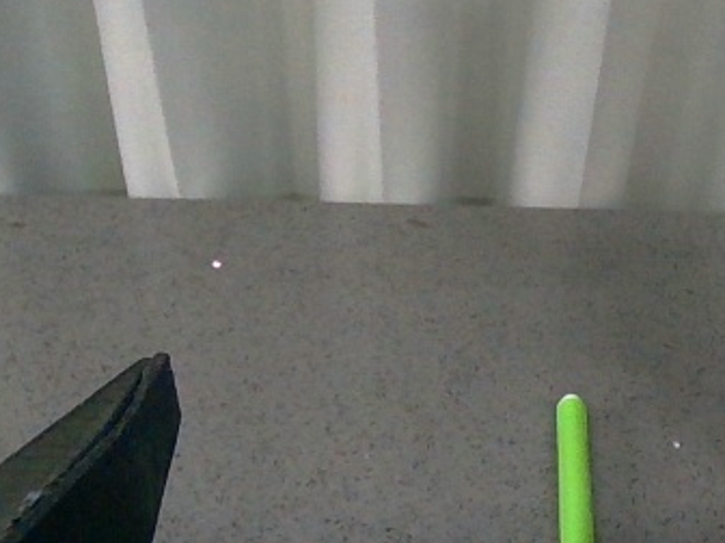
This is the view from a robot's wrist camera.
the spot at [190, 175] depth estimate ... 641 mm
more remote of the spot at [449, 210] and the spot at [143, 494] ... the spot at [449, 210]
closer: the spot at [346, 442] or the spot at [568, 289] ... the spot at [346, 442]
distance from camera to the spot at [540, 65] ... 580 mm
